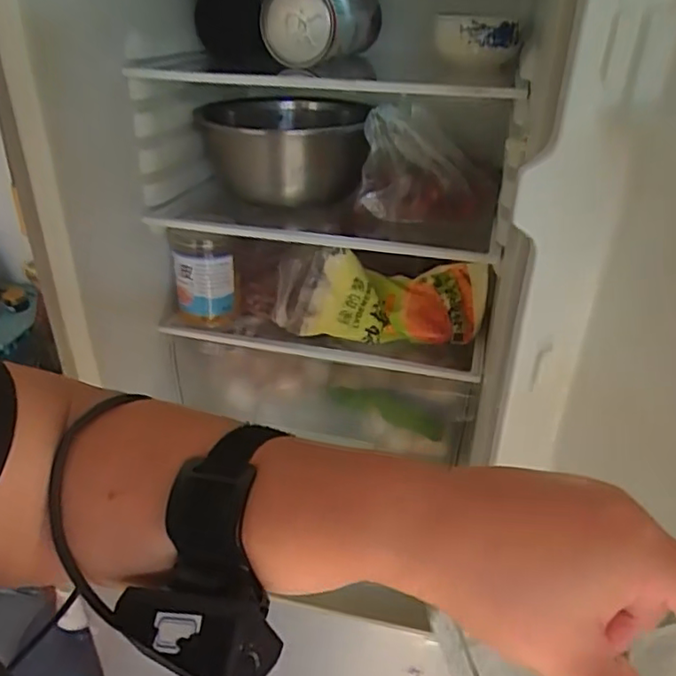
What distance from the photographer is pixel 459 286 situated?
2.396ft

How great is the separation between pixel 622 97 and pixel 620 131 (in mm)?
23

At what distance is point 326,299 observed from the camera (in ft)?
2.43

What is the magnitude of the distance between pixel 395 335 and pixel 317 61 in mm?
326

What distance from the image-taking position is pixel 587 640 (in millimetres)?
197

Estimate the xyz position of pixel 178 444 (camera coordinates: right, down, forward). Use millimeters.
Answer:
(-74, 49, 279)

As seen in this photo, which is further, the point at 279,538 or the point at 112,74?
the point at 112,74

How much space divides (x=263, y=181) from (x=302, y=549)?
56.1 centimetres

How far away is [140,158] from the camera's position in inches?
27.15

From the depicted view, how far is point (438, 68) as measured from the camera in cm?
76.0

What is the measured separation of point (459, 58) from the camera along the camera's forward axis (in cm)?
71.4

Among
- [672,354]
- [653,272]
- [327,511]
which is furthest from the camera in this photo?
[672,354]

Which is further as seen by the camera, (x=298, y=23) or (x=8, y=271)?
(x=8, y=271)

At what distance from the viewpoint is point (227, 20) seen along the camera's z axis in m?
0.72

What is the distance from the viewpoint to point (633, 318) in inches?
20.33

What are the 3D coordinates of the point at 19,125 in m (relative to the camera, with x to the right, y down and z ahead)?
(-0.292, -0.194, 0.552)

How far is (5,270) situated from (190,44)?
72.6cm

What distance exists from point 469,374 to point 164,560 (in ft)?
1.60

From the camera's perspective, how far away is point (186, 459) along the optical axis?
10.67 inches

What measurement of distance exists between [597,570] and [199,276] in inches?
24.22

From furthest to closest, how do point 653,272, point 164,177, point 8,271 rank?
point 8,271
point 164,177
point 653,272

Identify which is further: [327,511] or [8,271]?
[8,271]

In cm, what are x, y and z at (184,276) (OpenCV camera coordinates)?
(-18.9, -7.6, 74.1)
